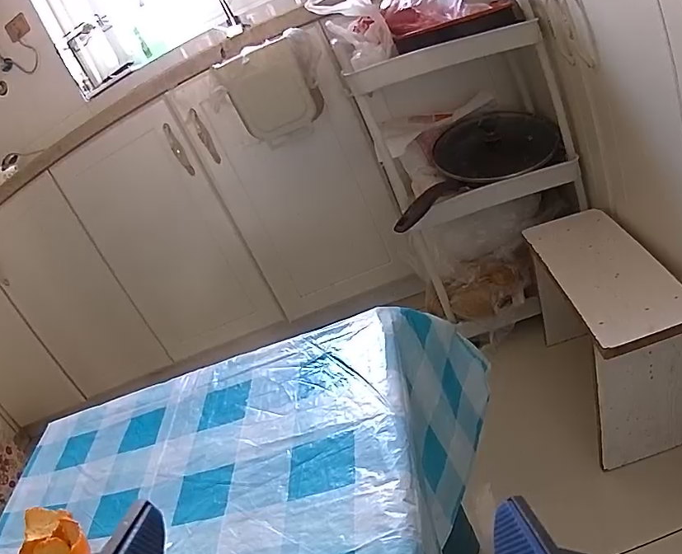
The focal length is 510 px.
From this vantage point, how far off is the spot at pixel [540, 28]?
0.782 m
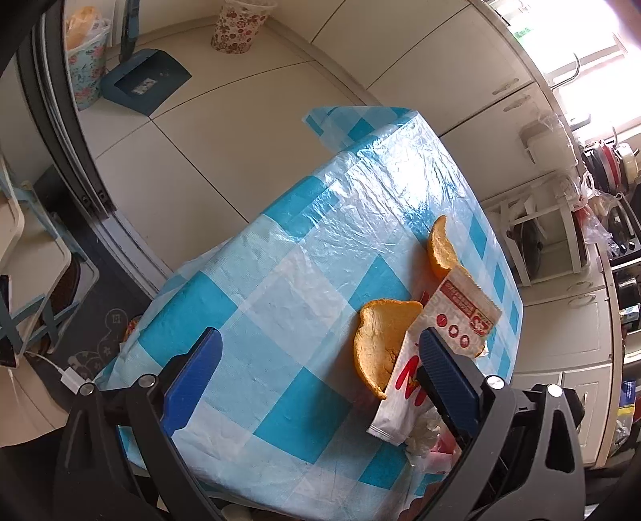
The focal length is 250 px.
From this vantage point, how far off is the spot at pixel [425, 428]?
0.161 m
